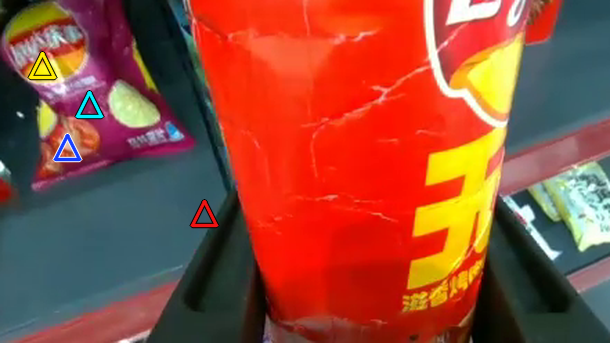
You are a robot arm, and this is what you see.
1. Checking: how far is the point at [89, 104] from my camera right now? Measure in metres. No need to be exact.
0.43 meters
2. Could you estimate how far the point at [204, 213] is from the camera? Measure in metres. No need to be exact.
0.40 meters
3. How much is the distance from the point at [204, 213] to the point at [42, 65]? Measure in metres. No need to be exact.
0.20 meters
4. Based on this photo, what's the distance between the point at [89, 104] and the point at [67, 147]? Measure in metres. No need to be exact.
0.05 meters
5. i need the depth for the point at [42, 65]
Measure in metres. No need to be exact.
0.41 meters
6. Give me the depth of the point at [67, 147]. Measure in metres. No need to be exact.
0.43 meters
